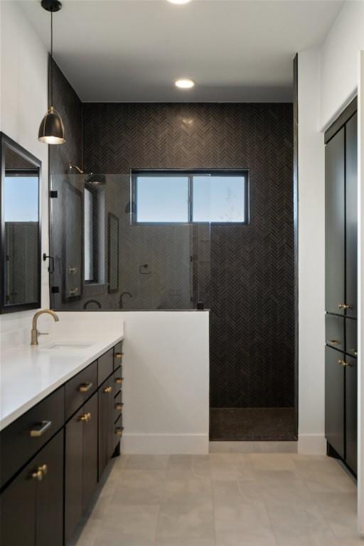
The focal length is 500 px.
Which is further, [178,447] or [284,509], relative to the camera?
[178,447]

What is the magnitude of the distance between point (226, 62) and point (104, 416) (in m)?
2.63

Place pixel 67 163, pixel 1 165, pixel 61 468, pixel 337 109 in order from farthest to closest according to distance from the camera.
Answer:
pixel 67 163 → pixel 337 109 → pixel 1 165 → pixel 61 468

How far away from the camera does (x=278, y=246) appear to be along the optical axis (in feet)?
15.0

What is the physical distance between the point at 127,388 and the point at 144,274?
0.83 metres

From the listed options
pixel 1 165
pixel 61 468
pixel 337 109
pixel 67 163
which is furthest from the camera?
pixel 67 163

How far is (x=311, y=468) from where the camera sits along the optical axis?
3.24m

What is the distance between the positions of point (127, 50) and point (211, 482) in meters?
2.91

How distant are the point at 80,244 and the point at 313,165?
1762 millimetres

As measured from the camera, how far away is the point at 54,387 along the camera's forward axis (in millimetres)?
1834

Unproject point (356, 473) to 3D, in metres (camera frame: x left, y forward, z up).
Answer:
(-0.97, 2.78, -1.12)

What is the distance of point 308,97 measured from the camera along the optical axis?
3.57 meters

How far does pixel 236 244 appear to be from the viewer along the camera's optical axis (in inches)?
180

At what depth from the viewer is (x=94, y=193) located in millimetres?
3619

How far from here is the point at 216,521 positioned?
8.21 ft

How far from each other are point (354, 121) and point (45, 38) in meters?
2.05

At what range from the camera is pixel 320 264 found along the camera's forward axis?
11.6 feet

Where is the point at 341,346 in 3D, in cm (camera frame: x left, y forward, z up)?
(-99, 309, -46)

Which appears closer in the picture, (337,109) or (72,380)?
(72,380)

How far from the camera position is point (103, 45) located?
3.40 meters

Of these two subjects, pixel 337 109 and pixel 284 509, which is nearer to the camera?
pixel 284 509

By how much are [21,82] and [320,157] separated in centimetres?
204

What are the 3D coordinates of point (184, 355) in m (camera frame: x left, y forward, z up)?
(-0.02, 3.60, -0.60)
